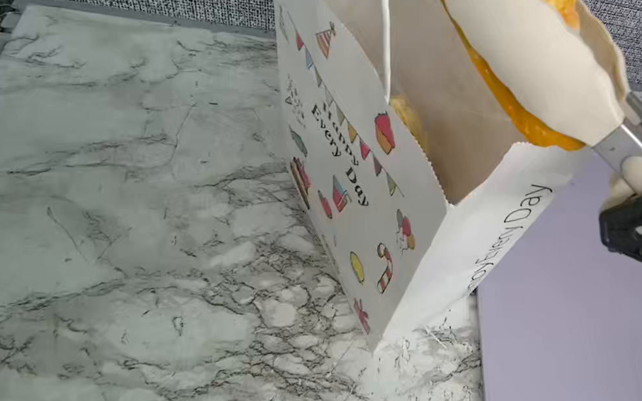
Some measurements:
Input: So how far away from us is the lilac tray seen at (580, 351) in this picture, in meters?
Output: 0.416 m.
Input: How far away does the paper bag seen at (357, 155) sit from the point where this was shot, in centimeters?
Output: 28.2 cm.
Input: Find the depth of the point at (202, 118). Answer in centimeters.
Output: 54.1 cm.
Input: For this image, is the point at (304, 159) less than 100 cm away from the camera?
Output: Yes.
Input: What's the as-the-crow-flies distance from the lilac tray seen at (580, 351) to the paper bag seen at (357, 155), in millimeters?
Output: 334 mm.
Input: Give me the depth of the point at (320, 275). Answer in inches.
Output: 18.1 in.
